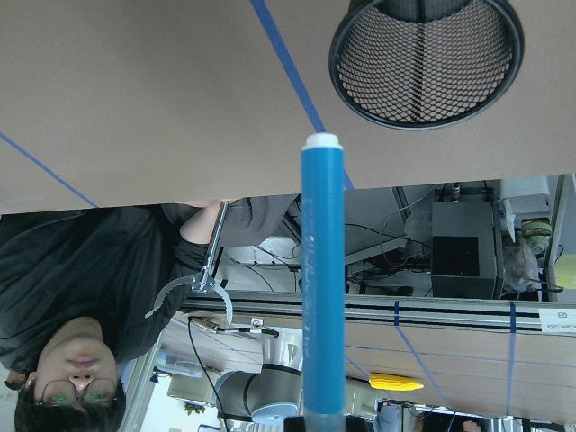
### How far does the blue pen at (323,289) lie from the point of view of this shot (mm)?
Roughly 133 mm.

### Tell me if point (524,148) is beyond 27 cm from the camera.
yes

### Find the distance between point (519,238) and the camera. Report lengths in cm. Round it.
I'd say 172 cm.

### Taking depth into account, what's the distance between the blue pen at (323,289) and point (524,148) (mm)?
Just about 322 mm.

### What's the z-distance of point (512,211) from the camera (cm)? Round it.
About 149 cm from the camera.

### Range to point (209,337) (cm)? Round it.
151 cm, roughly.

